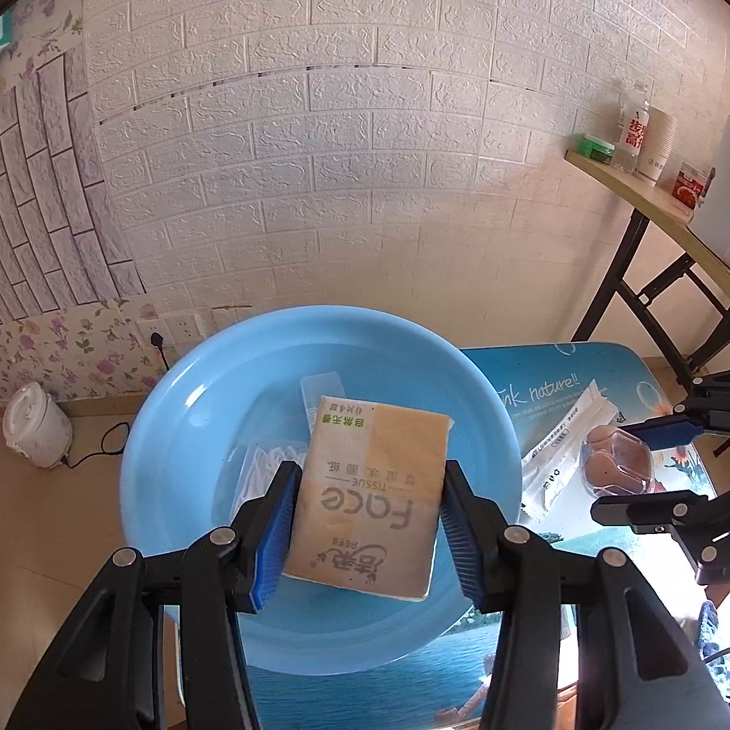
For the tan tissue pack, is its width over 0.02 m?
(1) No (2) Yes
2
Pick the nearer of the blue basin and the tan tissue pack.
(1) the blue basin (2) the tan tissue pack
2
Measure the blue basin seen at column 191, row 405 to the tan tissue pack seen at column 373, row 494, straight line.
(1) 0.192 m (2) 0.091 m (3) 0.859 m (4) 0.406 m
1
